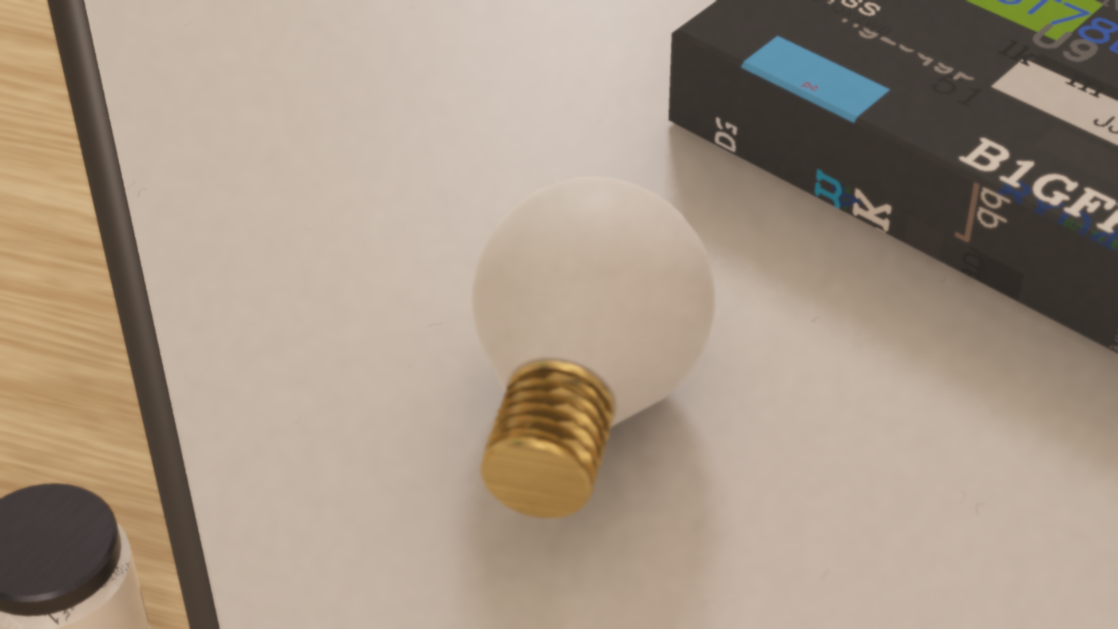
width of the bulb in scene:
0.03 m
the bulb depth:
0.29 m
